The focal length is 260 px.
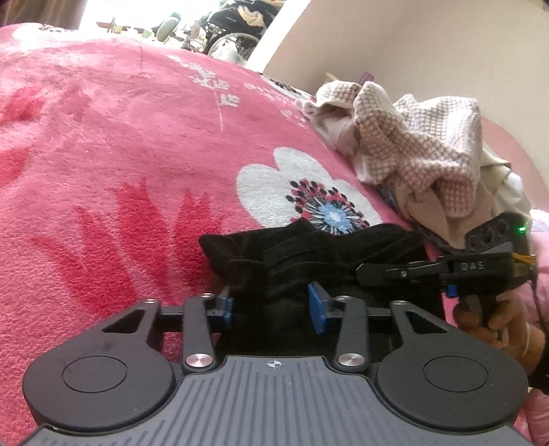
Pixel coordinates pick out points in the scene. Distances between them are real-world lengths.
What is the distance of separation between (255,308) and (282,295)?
1.8 cm

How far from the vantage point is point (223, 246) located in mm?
154

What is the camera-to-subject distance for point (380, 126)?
0.443m

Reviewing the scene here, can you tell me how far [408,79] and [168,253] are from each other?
2.074 meters

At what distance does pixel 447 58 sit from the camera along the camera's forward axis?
4.176ft

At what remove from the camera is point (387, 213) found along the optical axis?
1.374 feet

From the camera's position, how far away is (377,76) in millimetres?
1585

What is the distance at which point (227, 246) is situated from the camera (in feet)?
0.508

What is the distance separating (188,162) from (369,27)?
6.117 feet

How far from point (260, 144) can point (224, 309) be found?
26.3cm

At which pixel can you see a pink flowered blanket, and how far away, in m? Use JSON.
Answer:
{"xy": [120, 154], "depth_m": 0.178}

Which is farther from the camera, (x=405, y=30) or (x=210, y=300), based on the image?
(x=405, y=30)

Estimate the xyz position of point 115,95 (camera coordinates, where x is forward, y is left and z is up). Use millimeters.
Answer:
(222, 184, 147)

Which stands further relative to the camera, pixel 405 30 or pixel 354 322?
pixel 405 30

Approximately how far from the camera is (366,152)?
47.3cm

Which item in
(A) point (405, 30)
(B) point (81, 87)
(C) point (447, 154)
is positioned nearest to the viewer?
(B) point (81, 87)

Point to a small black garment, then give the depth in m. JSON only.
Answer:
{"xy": [292, 247], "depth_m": 0.166}

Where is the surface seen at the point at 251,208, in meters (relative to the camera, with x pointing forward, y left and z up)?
(0.226, 0.023, 0.015)

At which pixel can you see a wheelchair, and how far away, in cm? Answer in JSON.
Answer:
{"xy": [237, 31], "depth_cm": 151.4}

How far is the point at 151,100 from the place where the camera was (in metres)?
0.255
